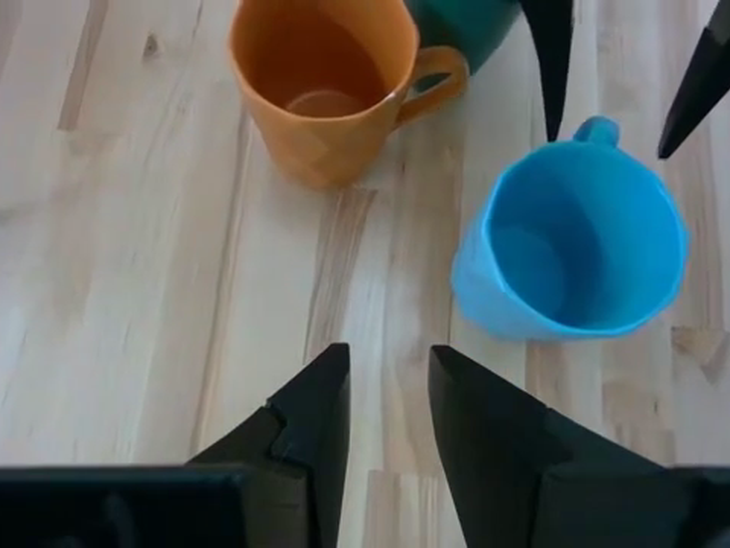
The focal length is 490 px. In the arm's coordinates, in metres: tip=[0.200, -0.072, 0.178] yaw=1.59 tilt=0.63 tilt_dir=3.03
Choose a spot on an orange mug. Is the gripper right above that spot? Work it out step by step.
Orange mug: pixel (317, 76)
Going straight down, the gripper lands at: (337, 396)
Gap right in the picture ~ -0.014 m
Gap up in the picture ~ 0.190 m
Picture right, in the arm's axes = (cos(yaw), sin(yaw)) = (cos(1.59), sin(1.59)) = (-0.019, 1.000)
Picture up, in the arm's axes = (-sin(yaw), cos(yaw)) = (-1.000, -0.019)
Move = gap right * picture right + gap up * picture up = -0.014 * (-0.019, 1.000) + 0.190 * (-1.000, -0.019) = (-0.190, -0.018) m
Target = tip + move = (0.200, -0.072) + (-0.190, -0.018) = (0.010, -0.090) m
Distance to move = sqrt((-0.190)**2 + (-0.018)**2) = 0.191 m
Lined up (within 0.02 m)? 0.191 >= 0.02, so no
